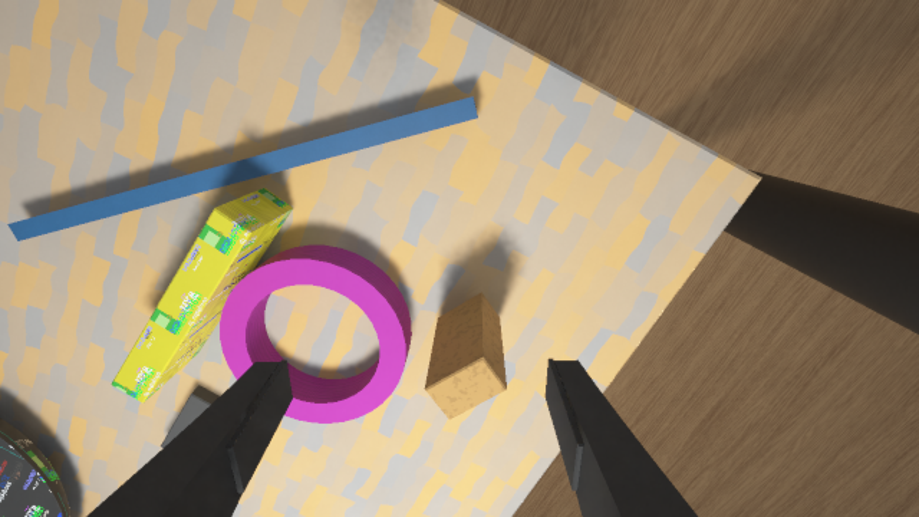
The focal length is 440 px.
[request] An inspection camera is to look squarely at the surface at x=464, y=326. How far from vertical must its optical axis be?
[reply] 90°
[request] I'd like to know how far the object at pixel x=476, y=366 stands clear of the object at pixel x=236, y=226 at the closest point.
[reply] 10 cm
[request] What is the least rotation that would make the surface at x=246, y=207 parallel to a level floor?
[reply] 90°
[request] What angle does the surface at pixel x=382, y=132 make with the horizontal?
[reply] 0°
